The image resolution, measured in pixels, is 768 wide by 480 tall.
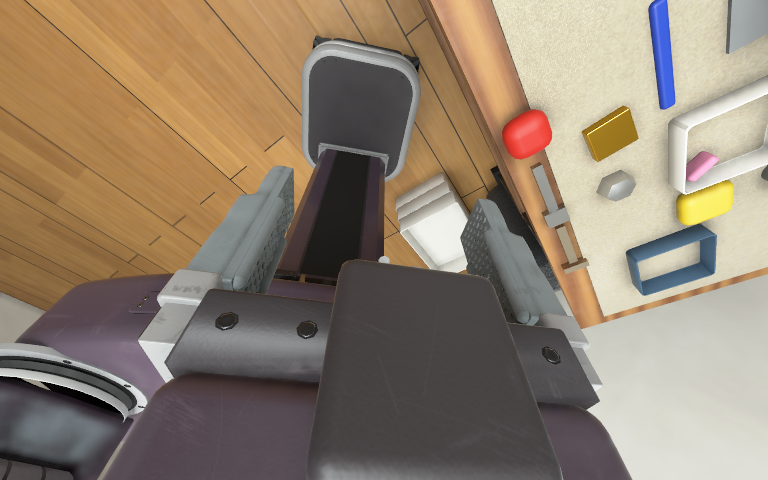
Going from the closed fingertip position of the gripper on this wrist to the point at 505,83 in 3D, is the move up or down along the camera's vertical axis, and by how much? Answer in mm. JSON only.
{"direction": "up", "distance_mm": 202}

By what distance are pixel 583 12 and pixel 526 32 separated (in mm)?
66

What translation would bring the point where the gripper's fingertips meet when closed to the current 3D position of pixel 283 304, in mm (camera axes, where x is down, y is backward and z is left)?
(34, 86, 25)

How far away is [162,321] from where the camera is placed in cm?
7.3

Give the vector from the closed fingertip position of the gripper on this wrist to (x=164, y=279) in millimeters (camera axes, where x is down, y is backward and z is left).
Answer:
(54, -100, 194)

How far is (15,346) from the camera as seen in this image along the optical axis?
0.698 feet

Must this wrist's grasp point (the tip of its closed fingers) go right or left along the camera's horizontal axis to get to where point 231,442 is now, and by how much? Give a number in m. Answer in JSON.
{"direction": "left", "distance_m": 0.025}

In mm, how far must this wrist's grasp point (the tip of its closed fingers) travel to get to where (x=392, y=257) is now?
1645

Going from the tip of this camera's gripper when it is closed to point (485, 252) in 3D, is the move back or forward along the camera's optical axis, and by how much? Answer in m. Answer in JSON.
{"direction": "back", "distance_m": 0.022}

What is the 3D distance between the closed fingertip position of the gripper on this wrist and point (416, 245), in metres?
1.25

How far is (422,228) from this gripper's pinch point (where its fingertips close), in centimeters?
124.6

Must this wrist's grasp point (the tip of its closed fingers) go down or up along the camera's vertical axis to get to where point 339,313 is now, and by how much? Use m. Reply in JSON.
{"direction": "down", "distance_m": 0.030}

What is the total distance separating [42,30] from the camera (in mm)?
1074

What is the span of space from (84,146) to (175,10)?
827 millimetres

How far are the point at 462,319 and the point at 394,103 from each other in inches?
41.72

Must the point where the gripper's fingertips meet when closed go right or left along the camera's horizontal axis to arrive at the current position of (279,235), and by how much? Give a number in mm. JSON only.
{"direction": "left", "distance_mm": 47}

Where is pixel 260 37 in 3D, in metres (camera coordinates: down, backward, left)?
(-0.754, -1.081, 0.460)

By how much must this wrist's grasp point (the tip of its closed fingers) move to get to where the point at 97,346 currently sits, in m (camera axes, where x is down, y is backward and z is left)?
(0.098, -0.058, 0.212)

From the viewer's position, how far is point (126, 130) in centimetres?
130.8

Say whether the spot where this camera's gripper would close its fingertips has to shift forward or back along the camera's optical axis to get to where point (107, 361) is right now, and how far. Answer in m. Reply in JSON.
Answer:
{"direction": "forward", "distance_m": 0.066}
